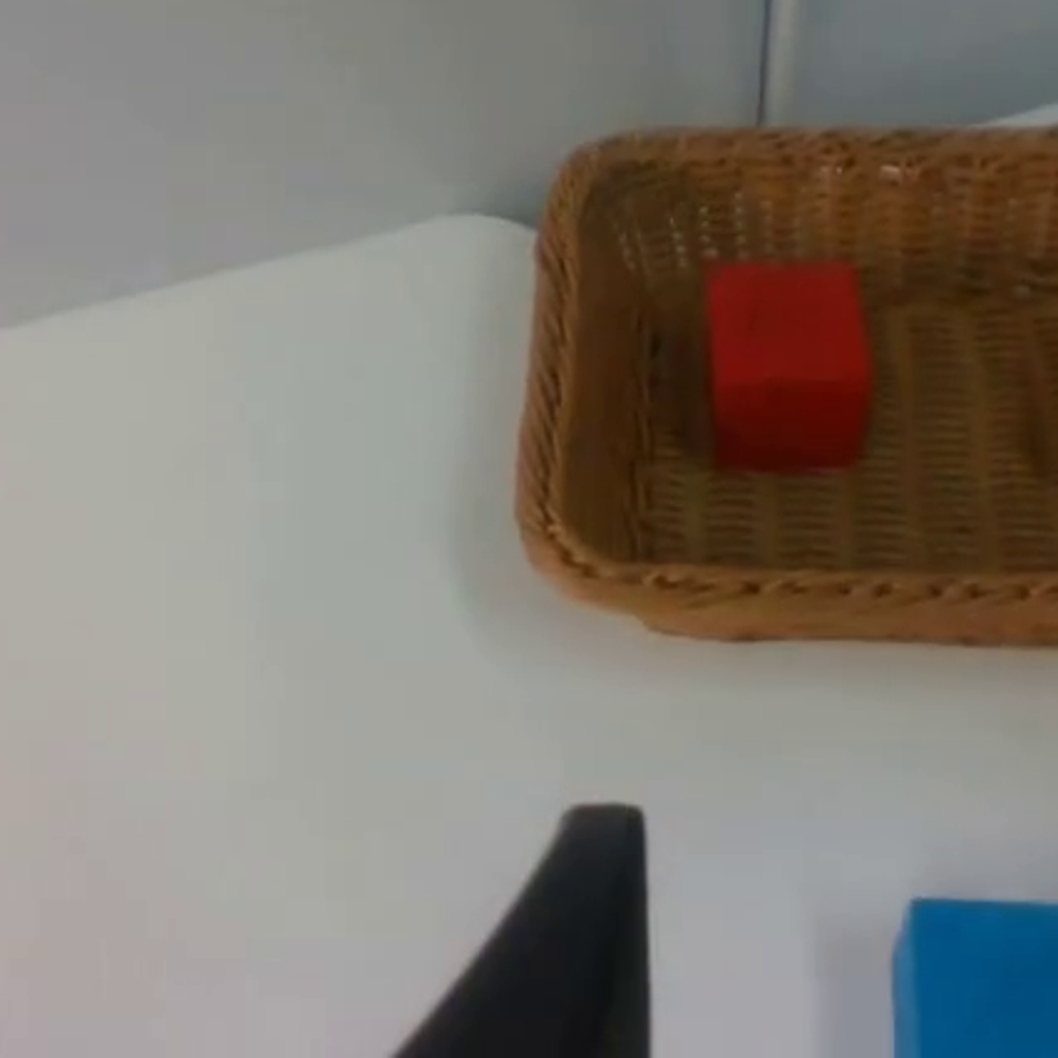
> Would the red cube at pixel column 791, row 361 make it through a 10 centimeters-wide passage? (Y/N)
Y
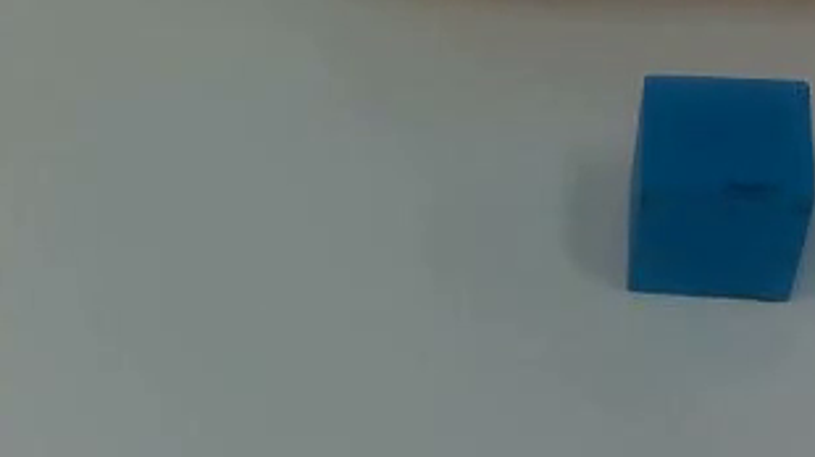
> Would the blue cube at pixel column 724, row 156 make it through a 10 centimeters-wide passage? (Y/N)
Y
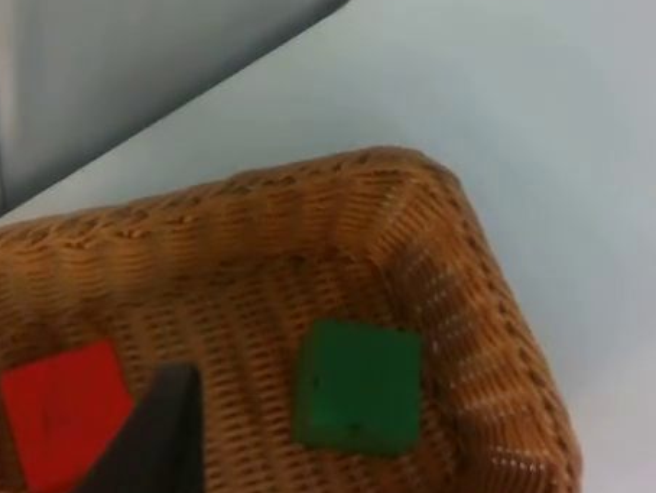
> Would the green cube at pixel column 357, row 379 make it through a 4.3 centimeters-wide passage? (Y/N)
N
